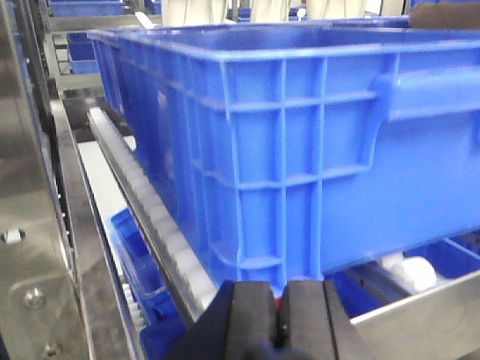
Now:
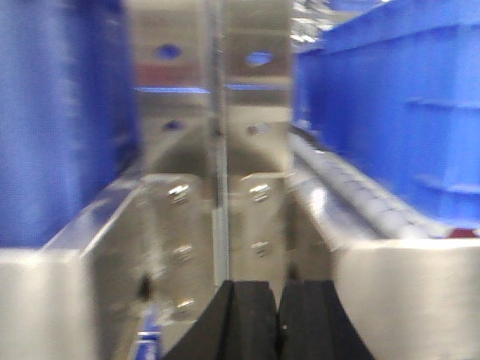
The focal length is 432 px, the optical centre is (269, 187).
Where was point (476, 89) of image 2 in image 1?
[253, 170]
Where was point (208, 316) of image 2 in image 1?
on the gripper
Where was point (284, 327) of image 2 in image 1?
on the gripper
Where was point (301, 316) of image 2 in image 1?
on the gripper
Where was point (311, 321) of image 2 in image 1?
on the gripper
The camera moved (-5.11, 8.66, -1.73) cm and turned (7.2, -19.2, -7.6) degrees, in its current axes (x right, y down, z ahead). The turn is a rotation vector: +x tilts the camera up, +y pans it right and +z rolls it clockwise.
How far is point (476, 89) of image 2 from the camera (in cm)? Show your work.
In image 1: (253, 170)
Lens distortion: small
With the camera's turn undone = (253, 170) rotated by (-7.2, 19.2, 7.6) degrees = (400, 233)
Disparity in y = 233 - 89 = 144 px
Pixels from centre = 233 - 187 = 46 px
Depth = (focal length * move down - pixels from centre * move ahead) / disparity = (432 * 8.66 - 46 * (-1.73)) / 144 = (3741.12 - (-79.58)) / 144 = 3820.7 / 144 = 26.5 cm
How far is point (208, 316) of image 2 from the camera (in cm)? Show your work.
In image 1: it moves with the camera, so can't triangulate
Depth ≈ 9.0 cm
